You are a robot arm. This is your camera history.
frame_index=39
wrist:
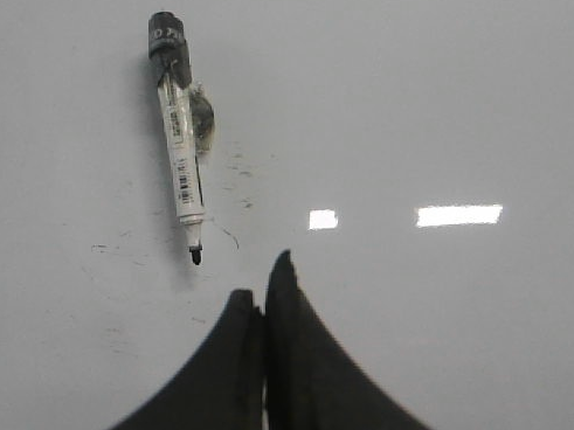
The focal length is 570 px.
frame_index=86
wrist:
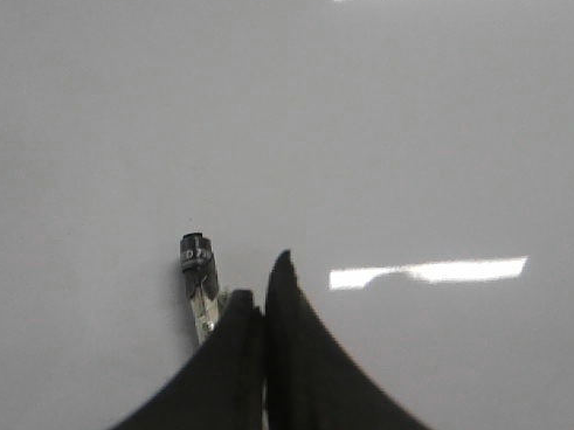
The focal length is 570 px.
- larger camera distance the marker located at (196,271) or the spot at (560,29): spot at (560,29)
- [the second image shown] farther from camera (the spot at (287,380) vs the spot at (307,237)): spot at (307,237)
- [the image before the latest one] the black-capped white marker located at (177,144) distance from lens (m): 0.30
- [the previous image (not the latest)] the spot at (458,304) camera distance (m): 0.33
